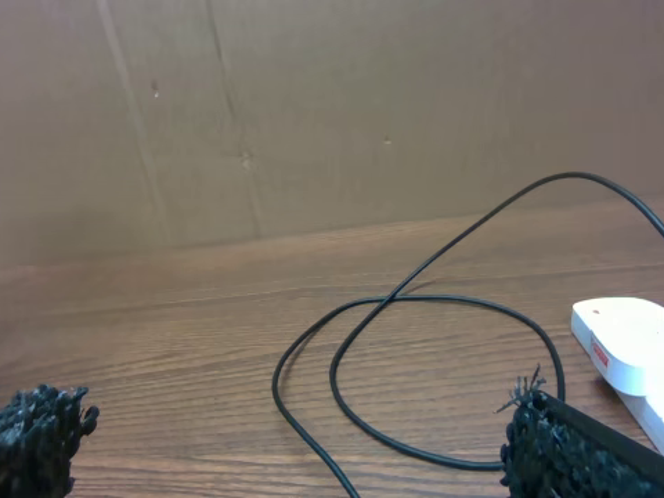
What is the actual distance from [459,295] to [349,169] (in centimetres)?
23.9

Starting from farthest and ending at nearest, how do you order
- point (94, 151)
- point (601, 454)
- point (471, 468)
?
point (94, 151) → point (471, 468) → point (601, 454)

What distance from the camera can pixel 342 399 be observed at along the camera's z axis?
349 mm

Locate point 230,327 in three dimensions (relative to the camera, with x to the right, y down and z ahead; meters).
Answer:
(-0.107, 0.082, 0.465)

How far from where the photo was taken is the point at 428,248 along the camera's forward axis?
0.55m

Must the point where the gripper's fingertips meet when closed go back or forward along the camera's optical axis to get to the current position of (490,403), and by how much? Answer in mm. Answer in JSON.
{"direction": "forward", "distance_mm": 236}

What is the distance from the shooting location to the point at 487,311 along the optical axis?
42.5 cm

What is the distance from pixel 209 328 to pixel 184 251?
23.0 centimetres

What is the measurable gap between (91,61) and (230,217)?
276 mm

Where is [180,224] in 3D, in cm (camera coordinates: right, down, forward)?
(-22.9, -3.7, 66.2)

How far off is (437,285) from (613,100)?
0.31m

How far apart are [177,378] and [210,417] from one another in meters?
0.07

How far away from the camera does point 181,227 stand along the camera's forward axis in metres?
0.66

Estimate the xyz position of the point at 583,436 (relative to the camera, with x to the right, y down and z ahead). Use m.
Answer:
(0.041, 0.031, 0.077)

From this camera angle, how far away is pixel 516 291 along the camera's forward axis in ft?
1.47

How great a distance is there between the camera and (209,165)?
61.8 cm

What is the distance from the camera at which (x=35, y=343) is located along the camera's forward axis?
1.619 ft

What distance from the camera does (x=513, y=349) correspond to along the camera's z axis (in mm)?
375

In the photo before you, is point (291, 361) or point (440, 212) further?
point (440, 212)

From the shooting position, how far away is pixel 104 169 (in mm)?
633

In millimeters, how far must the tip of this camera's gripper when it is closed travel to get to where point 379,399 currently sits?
270

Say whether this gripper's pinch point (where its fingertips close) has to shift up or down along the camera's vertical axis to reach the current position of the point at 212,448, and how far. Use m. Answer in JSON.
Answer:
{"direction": "down", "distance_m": 0.114}

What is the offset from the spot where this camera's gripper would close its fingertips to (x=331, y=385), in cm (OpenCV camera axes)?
(0.6, 7.6, 27.0)

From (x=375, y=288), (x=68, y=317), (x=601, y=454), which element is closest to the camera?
(x=601, y=454)

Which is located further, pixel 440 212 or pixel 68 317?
pixel 440 212

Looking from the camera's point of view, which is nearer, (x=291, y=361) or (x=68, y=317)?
(x=291, y=361)

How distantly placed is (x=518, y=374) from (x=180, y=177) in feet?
1.62
